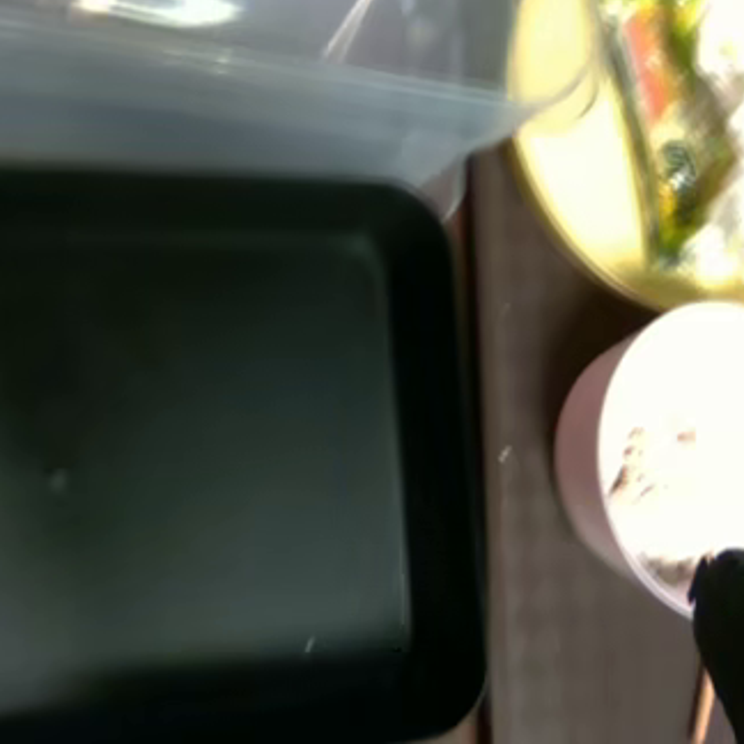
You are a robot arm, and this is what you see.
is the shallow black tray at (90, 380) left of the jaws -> Yes.
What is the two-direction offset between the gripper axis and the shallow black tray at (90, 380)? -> Shift 8.3 centimeters left and 5.5 centimeters down.
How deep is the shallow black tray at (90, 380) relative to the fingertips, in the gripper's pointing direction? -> About 15.1 centimeters, forward only.
